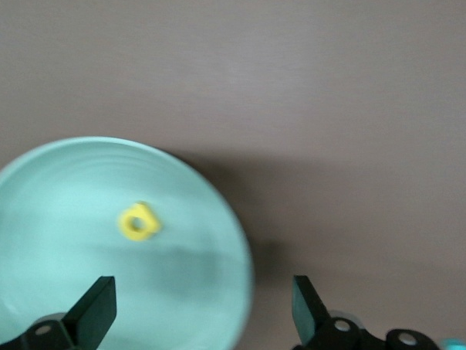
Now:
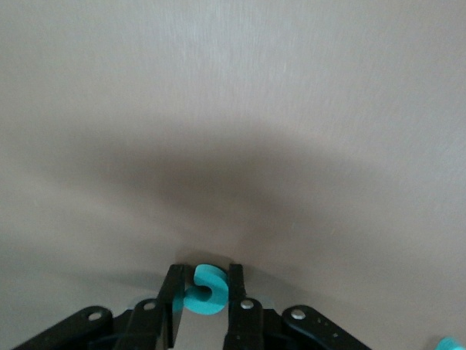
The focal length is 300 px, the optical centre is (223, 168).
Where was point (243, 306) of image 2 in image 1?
on the gripper
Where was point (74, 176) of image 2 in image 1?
[369, 287]
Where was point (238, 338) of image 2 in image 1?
on the gripper
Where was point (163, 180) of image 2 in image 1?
[429, 277]
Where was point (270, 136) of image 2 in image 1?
out of view
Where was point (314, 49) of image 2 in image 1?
out of view
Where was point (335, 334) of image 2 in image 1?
on the gripper
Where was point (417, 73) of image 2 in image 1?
out of view
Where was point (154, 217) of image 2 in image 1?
[425, 302]
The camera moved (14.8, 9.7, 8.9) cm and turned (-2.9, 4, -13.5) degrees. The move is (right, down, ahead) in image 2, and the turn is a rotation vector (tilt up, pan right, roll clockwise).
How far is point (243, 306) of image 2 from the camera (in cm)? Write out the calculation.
Match in image 1: it moves with the camera, so can't triangulate
Estimated depth ≈ 11.6 cm
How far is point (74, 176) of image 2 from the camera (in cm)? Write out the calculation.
Match in image 1: (369, 287)
Lens distortion: small
Corrected for the turn = (369, 287) rotated by (2.9, -4, 13.5) degrees = (313, 294)
Disparity in x = 313 - 74 = 239 px
Pixels from centre = 313 - 223 = 90 px
Depth = (focal length * move right - pixels from centre * move ahead) / disparity = (300 * 14.8 - 90 * 8.9) / 239 = (4440 - 801) / 239 = 3639 / 239 = 15.2 cm
